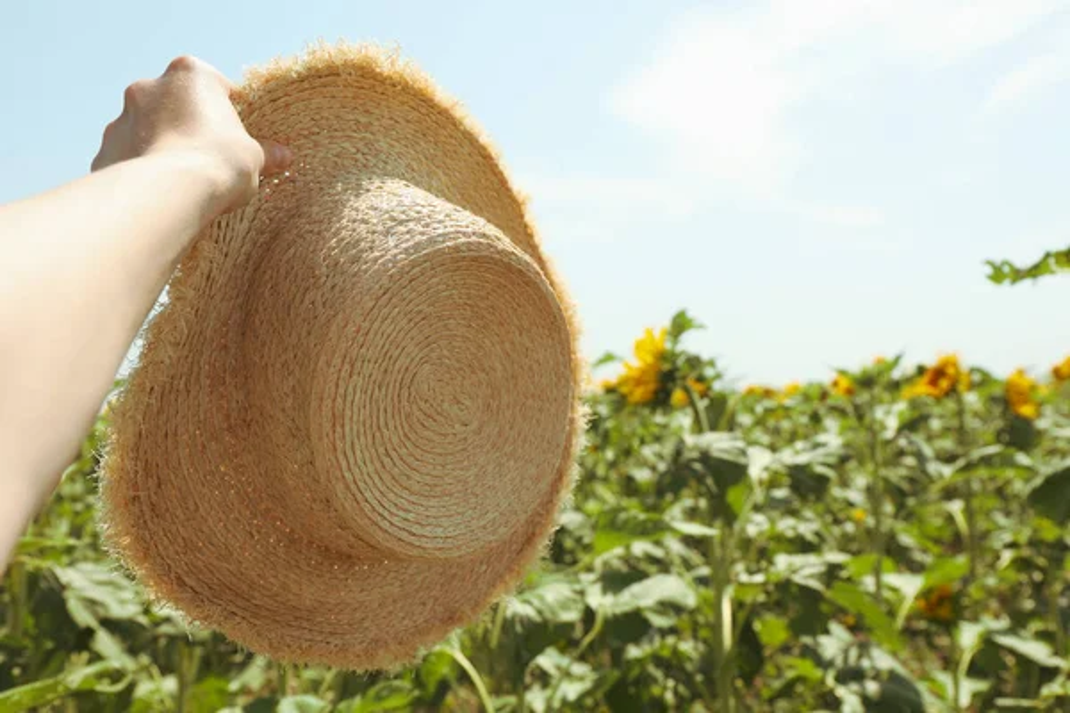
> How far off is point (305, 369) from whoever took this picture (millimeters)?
roughly 902mm
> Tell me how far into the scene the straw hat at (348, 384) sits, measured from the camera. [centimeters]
roughly 90.6cm
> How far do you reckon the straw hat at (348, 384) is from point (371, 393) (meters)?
roughly 0.022m
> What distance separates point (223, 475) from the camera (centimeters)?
roughly 93.3cm
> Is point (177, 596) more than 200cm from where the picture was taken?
no
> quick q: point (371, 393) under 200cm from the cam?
yes
